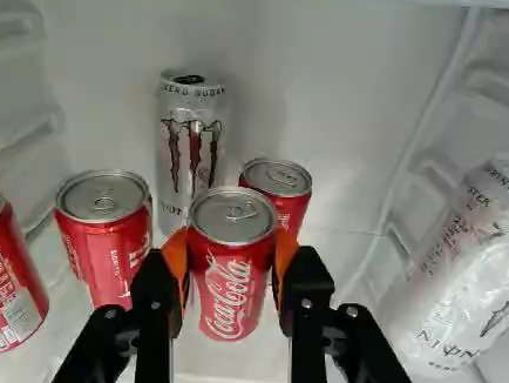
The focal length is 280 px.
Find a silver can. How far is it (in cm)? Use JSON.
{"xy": [191, 99], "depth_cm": 20.7}
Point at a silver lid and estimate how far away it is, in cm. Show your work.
Pixel: (229, 214)
Endpoints: (189, 216), (276, 216)
Size in pixels = 276 - 189 = 87 px
True size ≈ 4.7 cm
Depth = focal length * true size / size in pixels = 280 * 4.7 / 87 = 15.1 cm
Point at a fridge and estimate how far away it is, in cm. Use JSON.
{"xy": [395, 42], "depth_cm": 24.5}
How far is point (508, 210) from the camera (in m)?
0.133
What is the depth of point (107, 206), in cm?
16.6
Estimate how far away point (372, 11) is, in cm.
23.4
